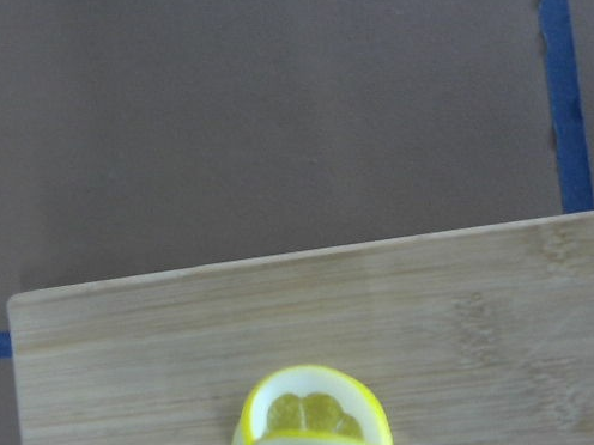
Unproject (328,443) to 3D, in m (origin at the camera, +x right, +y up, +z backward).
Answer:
(0.008, -0.056, -0.143)

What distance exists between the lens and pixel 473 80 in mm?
196

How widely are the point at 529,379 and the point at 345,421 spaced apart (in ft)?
0.213

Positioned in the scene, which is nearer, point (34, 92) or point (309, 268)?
point (309, 268)

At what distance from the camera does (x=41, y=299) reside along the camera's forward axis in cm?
20.0

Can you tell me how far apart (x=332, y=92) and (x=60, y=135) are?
0.347 feet

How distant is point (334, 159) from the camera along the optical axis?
20.0 cm

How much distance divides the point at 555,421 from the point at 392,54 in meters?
0.135

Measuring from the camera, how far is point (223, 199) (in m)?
0.204

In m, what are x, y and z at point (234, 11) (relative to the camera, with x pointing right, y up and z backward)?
(-0.024, 0.079, -0.204)

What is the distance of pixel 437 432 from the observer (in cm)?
18.7

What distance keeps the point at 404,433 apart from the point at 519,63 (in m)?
0.133

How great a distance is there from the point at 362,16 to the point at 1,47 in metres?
0.141

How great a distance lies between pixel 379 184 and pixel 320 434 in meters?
0.090

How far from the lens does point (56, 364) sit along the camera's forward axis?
0.199 m

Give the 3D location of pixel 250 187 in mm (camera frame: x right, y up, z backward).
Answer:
(-17, 13, -203)

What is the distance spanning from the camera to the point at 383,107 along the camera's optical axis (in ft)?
0.653

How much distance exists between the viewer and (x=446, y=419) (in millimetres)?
186

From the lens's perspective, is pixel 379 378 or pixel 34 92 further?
pixel 34 92

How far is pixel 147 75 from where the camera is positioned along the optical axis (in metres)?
0.207
